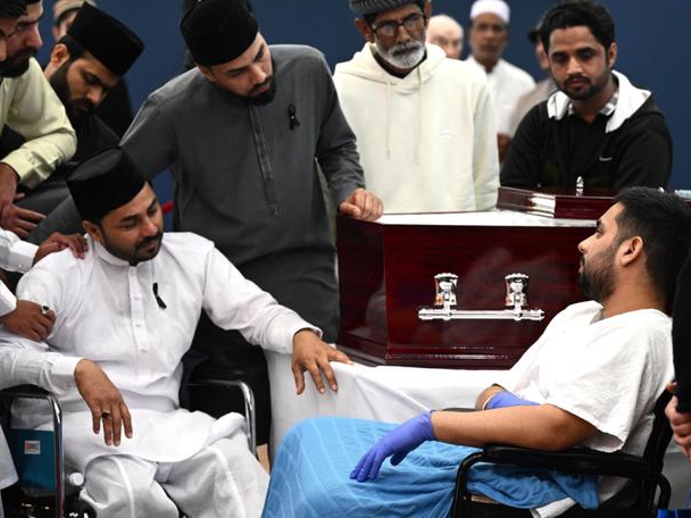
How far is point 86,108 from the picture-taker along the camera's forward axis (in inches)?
181

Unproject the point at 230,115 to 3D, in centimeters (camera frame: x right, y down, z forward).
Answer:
(-36, -45, 410)

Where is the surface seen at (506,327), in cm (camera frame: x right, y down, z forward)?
(46, 20, 371)

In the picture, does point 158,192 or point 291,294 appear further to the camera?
point 158,192

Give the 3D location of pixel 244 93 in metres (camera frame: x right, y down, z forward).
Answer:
(-0.31, -0.51, 4.03)

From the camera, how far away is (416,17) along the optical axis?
445 cm

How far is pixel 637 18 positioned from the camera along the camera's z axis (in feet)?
27.1

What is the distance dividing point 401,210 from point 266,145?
28.8 inches

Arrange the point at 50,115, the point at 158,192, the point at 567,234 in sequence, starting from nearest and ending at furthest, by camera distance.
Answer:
the point at 567,234 < the point at 50,115 < the point at 158,192

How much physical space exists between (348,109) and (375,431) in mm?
1609

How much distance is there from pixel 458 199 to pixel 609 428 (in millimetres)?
1921

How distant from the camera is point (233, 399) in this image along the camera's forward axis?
412 cm

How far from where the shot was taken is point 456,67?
187 inches

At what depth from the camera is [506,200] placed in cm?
413

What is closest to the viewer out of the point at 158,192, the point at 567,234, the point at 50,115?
the point at 567,234

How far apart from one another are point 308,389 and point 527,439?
3.39ft

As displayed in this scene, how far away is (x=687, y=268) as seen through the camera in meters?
2.40

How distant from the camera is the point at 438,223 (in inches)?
145

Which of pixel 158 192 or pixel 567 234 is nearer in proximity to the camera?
pixel 567 234

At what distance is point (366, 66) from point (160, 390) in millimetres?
1431

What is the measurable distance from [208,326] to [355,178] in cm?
68

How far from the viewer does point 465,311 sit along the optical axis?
12.1 ft

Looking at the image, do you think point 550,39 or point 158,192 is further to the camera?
point 158,192
